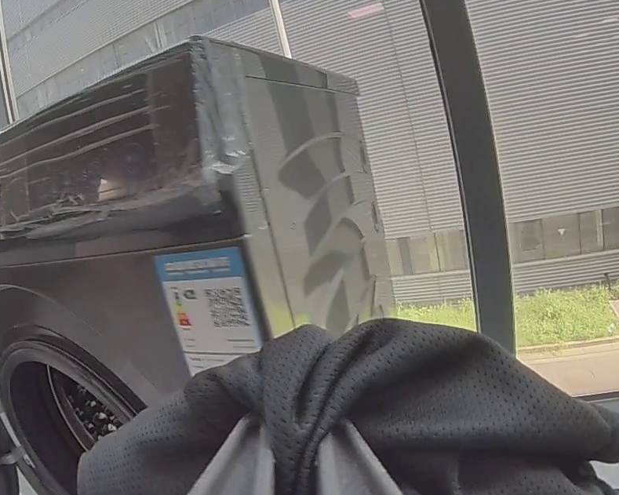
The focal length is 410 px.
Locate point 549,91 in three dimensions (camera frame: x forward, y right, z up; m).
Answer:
(0.643, 0.438, 0.270)

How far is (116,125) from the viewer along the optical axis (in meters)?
0.239

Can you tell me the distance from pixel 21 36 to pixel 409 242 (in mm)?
1428

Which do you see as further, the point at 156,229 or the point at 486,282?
the point at 486,282

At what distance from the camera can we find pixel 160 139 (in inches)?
8.89

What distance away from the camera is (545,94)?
0.648 meters

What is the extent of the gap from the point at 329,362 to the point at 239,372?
0.77 inches

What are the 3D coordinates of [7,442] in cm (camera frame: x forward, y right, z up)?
(48.1, -43.1, -29.9)

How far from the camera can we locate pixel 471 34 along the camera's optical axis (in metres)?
0.590

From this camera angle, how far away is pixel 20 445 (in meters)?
0.486

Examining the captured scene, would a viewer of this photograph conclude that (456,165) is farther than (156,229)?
Yes

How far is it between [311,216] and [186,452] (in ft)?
0.835

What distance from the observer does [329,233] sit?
1.208 ft

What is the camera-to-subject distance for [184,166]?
0.221 m

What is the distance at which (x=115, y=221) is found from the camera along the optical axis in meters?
0.257

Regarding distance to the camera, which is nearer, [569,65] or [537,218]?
[569,65]

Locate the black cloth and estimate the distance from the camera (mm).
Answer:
(438, 430), 81 mm

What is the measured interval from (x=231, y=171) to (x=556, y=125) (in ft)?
2.236
